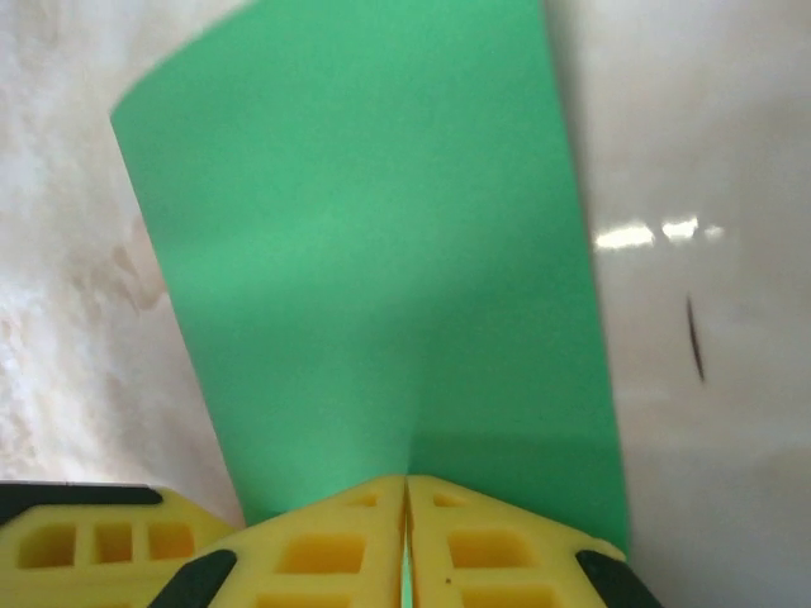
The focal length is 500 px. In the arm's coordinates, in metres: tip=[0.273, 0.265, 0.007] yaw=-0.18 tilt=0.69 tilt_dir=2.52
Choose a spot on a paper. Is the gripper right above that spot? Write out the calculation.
Paper: pixel (350, 167)
Where the gripper would land: (413, 494)
Error right in the picture ≈ -0.011 m
Error up in the picture ≈ 0.061 m
Picture right, in the arm's axes = (cos(yaw), sin(yaw)) = (cos(-0.18), sin(-0.18)) = (0.984, -0.179)
Picture up, in the arm's axes = (-sin(yaw), cos(yaw)) = (0.179, 0.984)
Move = error right * picture right + error up * picture up = -0.011 * (0.984, -0.179) + 0.061 * (0.179, 0.984) = (0.000, 0.062) m
Target = tip + move = (0.273, 0.265) + (0.000, 0.062) = (0.273, 0.327) m
Distance to move = sqrt(0.000^2 + 0.062^2) = 0.062 m
Lined up (within 0.02 m)? 0.062 >= 0.02, so no
